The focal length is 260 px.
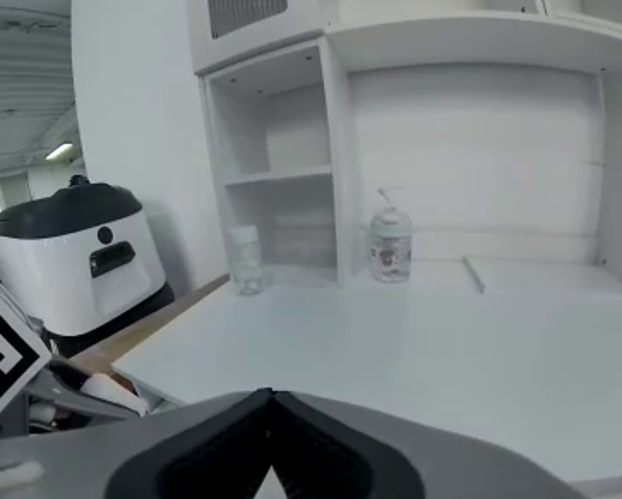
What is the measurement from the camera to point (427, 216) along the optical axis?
669mm

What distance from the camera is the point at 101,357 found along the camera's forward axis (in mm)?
433

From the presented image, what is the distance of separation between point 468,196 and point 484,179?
0.058m

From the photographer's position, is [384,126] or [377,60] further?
[384,126]

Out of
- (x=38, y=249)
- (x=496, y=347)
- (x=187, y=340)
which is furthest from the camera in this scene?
(x=38, y=249)

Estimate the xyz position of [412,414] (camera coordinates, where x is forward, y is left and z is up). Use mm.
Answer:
(246, -115, -175)

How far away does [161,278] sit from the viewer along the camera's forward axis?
0.849m

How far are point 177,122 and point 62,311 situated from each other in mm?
727

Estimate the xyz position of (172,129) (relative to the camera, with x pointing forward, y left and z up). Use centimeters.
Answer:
(82.3, 49.4, 45.1)

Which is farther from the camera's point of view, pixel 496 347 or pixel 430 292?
pixel 430 292

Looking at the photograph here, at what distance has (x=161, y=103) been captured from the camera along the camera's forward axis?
800 mm

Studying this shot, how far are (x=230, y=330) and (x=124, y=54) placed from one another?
3.983 ft

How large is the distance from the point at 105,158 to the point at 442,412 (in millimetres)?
1520

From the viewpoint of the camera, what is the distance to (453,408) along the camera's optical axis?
0.802 feet

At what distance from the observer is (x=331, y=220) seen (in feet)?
2.466

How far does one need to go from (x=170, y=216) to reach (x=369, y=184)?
0.778 metres

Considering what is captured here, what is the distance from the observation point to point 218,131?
53.1 centimetres

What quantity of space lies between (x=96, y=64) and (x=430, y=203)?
153.3 centimetres

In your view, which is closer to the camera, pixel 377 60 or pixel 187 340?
pixel 187 340

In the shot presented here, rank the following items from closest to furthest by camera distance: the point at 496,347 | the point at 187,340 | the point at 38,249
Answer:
the point at 496,347, the point at 187,340, the point at 38,249

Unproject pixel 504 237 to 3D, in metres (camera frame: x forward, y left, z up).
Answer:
(0.608, -0.503, 0.037)

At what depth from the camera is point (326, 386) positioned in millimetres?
294

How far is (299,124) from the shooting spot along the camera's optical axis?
2.291 ft
